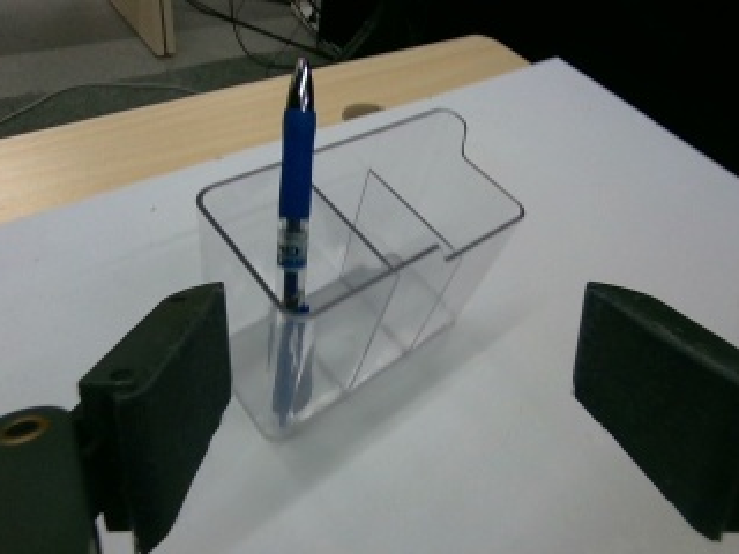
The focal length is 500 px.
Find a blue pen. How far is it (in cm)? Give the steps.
Position in the image: (292, 372)
Endpoints: (291, 414), (297, 61)
Span in the image = sqrt((297 - 291)^2 + (414 - 61)^2) = 353 px
Actual span: about 13.3 cm
Depth = focal length * actual span / span in the image = 500 * 13.3 / 353 = 18.8 cm
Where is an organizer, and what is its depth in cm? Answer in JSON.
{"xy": [414, 218], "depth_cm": 21.7}
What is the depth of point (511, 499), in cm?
22.8
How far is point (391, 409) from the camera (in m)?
0.243
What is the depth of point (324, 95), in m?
0.439
